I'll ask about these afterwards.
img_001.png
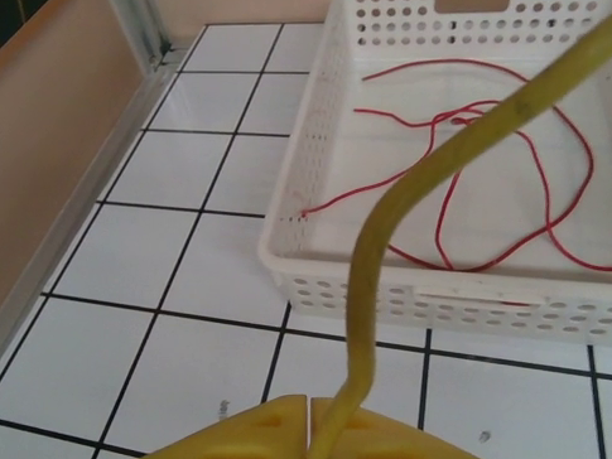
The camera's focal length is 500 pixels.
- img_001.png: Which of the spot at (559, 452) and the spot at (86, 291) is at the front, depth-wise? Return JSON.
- {"estimate": "spot at (559, 452)"}
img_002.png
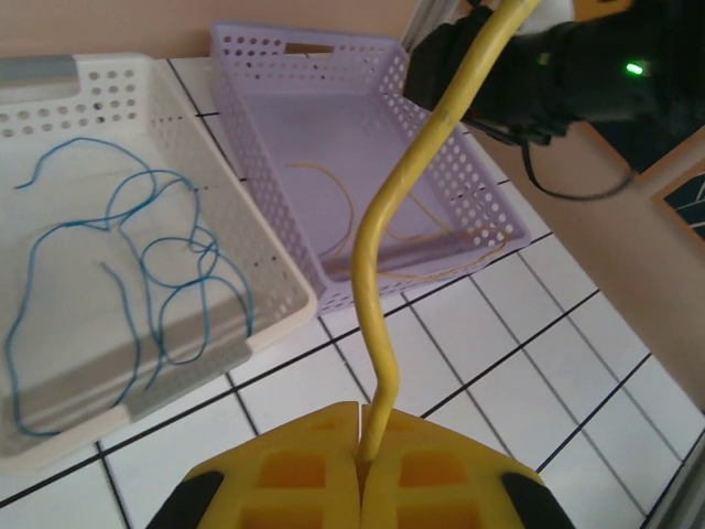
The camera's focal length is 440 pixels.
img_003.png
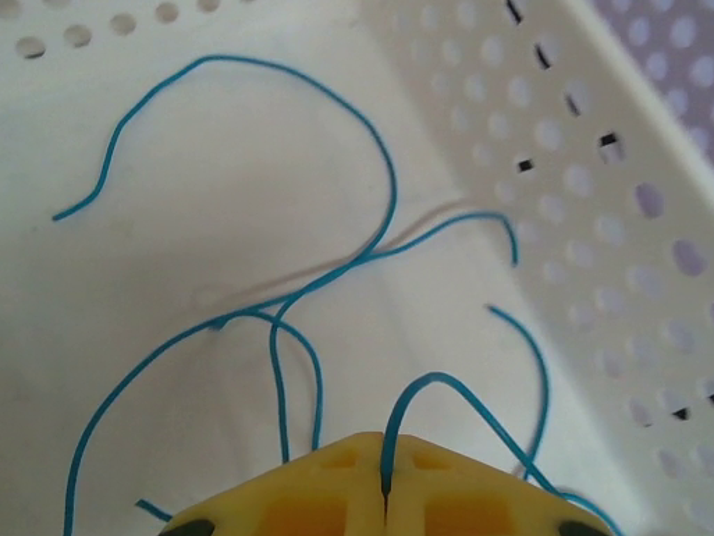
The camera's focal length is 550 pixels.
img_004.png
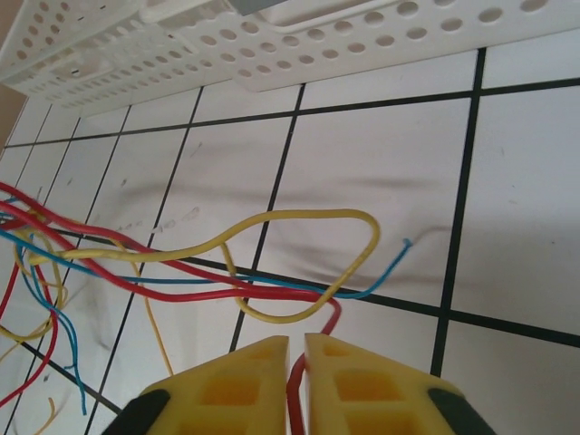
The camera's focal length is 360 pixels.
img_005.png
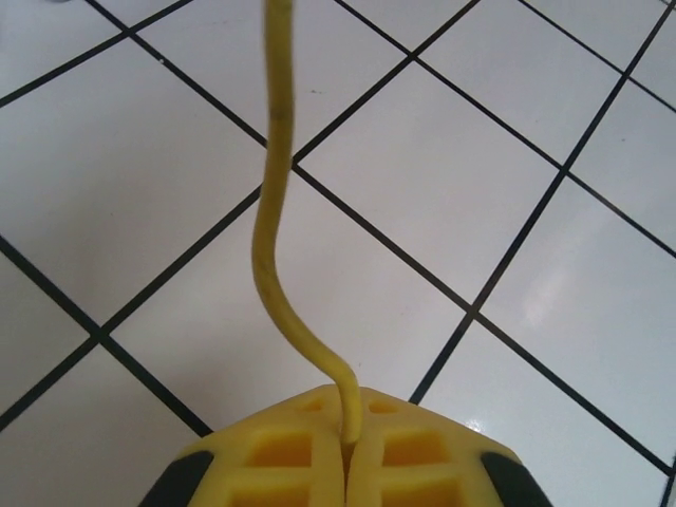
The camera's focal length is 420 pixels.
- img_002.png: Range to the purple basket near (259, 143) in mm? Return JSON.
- {"estimate_mm": 393}
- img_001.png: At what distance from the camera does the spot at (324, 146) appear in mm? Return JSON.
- {"estimate_mm": 434}
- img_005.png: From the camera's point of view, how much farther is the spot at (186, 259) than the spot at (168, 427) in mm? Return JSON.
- {"estimate_mm": 22}
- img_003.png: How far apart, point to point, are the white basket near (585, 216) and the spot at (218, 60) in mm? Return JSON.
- {"estimate_mm": 140}
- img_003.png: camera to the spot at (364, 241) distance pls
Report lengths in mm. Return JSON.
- {"estimate_mm": 184}
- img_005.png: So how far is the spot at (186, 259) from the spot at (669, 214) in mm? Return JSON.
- {"estimate_mm": 241}
